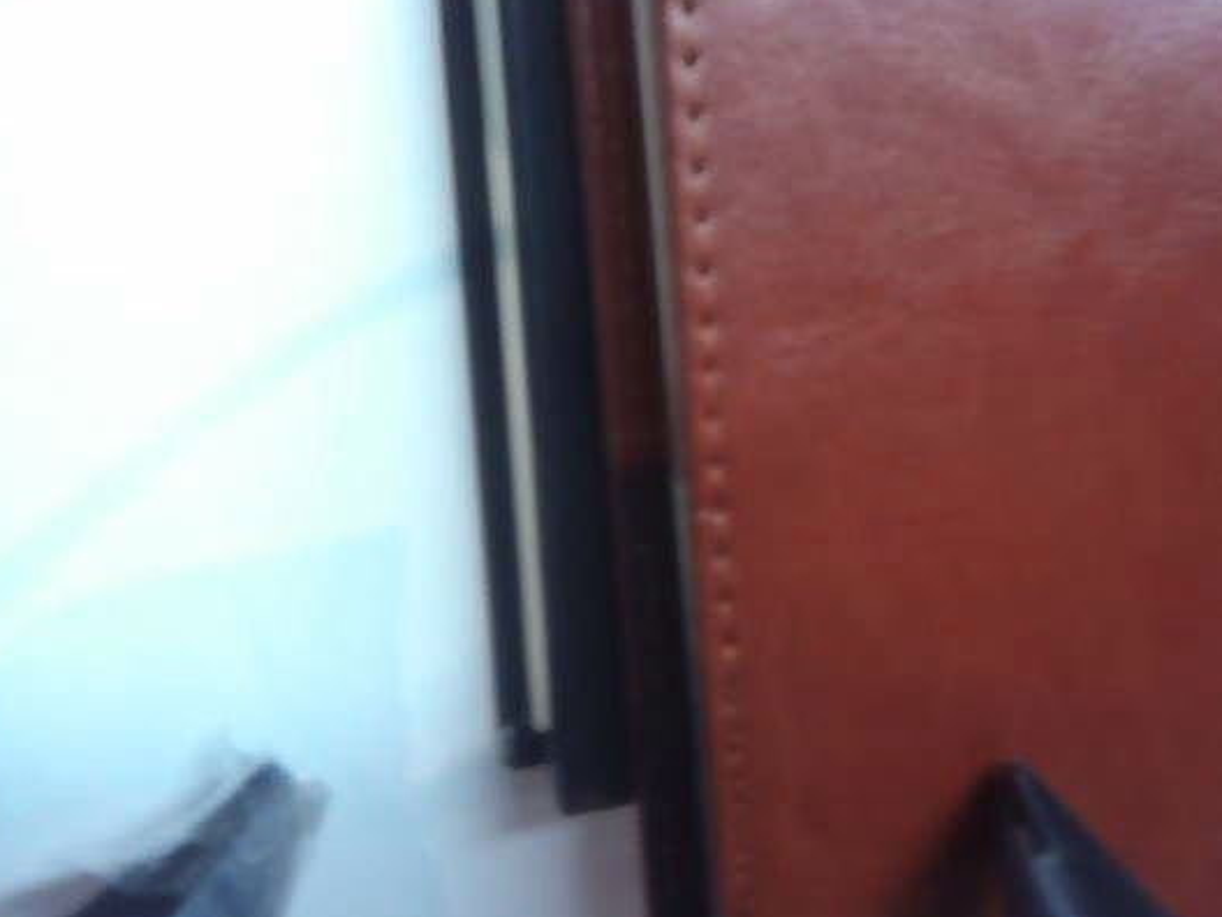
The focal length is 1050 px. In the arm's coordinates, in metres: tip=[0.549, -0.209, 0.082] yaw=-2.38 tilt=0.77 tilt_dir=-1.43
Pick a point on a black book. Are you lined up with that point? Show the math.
Black book: at (575, 517)
Where the gripper would land if lowered straight down: (590, 771)
Error right in the image ~ -0.004 m
Error up in the image ~ 0.025 m
Image right, in the arm's axes = (cos(yaw), sin(yaw)) = (cos(-2.38), sin(-2.38)) = (-0.724, -0.690)
Image up, in the arm's axes = (-sin(yaw), cos(yaw)) = (0.690, -0.724)
Move = error right * image right + error up * image up = -0.004 * (-0.724, -0.690) + 0.025 * (0.690, -0.724) = (0.020, -0.015) m
Target = tip + move = (0.549, -0.209) + (0.020, -0.015) = (0.569, -0.224) m
Length of the move = sqrt(0.020**2 + (-0.015)**2) = 0.025 m
Lined up (within 0.02 m)? 0.025 >= 0.02, so no
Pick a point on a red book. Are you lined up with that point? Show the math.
Red book: at (1063, 334)
Where the gripper would land if lowered straight down: (590, 771)
Error right in the image ~ 0.037 m
Error up in the image ~ 0.045 m
Image right, in the arm's axes = (cos(yaw), sin(yaw)) = (cos(-2.38), sin(-2.38)) = (-0.724, -0.690)
Image up, in the arm's axes = (-sin(yaw), cos(yaw)) = (0.690, -0.724)
Move = error right * image right + error up * image up = 0.037 * (-0.724, -0.690) + 0.045 * (0.690, -0.724) = (0.004, -0.058) m
Target = tip + move = (0.549, -0.209) + (0.004, -0.058) = (0.553, -0.267) m
Length of the move = sqrt(0.004**2 + (-0.058)**2) = 0.058 m
Lined up (within 0.02 m)? 0.058 >= 0.02, so no
